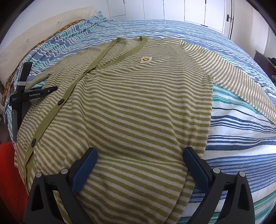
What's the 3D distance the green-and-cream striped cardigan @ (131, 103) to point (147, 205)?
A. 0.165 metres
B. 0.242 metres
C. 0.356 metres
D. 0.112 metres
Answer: D
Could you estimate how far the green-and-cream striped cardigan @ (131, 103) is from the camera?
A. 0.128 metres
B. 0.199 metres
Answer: A
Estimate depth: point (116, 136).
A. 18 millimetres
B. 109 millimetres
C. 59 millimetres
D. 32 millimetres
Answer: B
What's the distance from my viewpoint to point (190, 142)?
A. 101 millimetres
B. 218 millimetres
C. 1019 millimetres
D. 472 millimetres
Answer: A
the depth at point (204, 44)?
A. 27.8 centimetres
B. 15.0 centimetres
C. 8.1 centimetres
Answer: A
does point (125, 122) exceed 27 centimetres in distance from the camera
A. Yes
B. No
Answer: B
